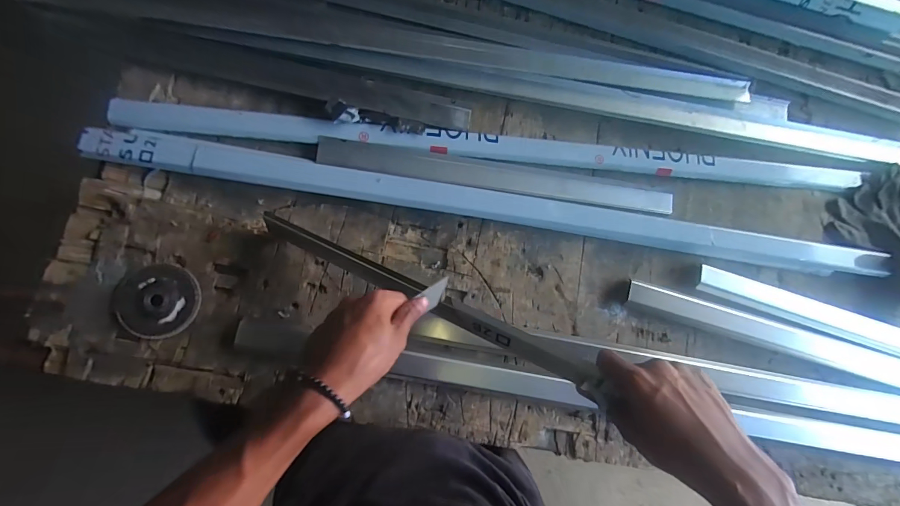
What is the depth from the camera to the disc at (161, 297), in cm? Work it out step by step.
Edges: (111, 302), (201, 302)
Actual size across the view ≈ 11.6 cm
Size in pixels = 201 - 111 = 90 px
Focal length ≈ 380 px
Distance = focal length * actual size / size in pixels = 380 * 11.6 / 90 = 49.0 cm
